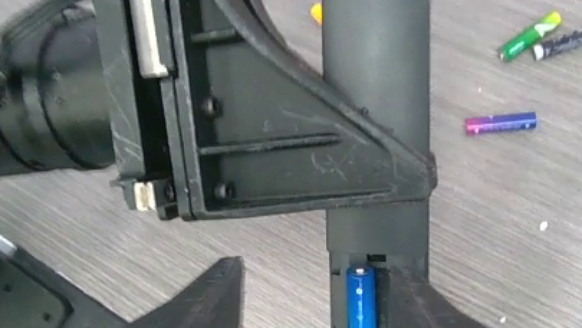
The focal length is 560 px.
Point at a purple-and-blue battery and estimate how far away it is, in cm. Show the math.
Position in the image: (502, 123)
Opposite edges: (465, 127), (537, 120)
Size in pixels = √((537 - 465)² + (127 - 120)²) = 72 px
Actual size ≈ 4.3 cm
Depth = focal length × actual size / size in pixels = 560 × 4.3 / 72 = 33.4 cm
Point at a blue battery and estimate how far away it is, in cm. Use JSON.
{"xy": [361, 275], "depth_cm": 20.2}
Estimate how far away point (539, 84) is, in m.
0.355
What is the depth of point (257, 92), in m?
0.194
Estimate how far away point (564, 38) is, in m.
0.347
